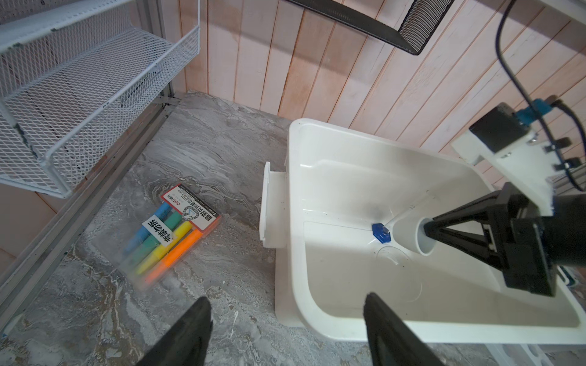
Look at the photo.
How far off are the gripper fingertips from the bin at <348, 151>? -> Roughly 26.1 centimeters
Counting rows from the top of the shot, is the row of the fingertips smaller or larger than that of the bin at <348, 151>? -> Larger
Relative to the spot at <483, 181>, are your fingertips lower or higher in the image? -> Lower
